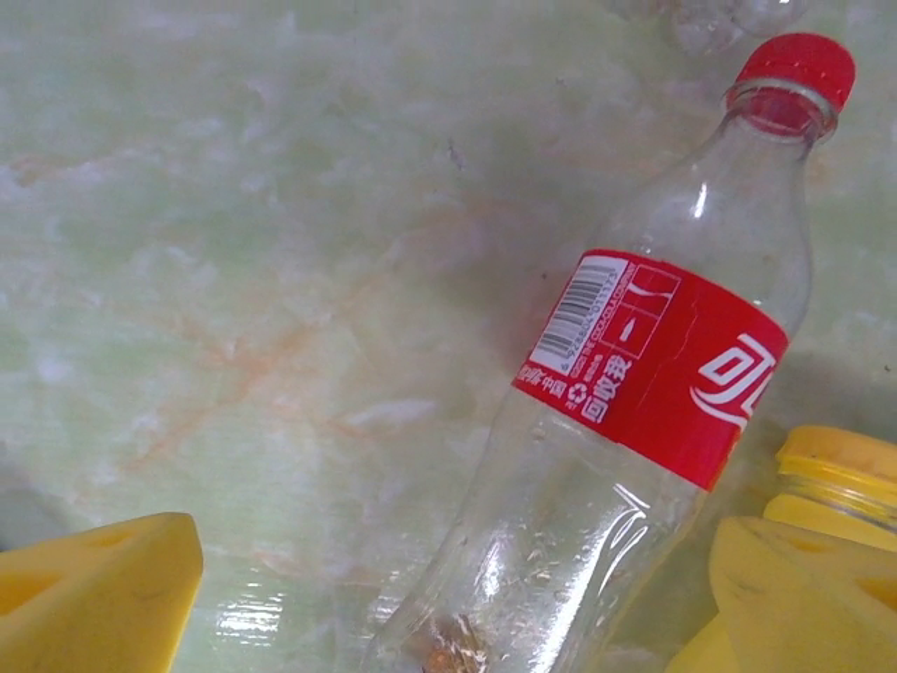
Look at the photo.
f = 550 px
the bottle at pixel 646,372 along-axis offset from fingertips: 4.5 centimetres
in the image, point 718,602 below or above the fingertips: below
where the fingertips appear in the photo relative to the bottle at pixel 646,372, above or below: below
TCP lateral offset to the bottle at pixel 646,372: 4.7 centimetres to the right
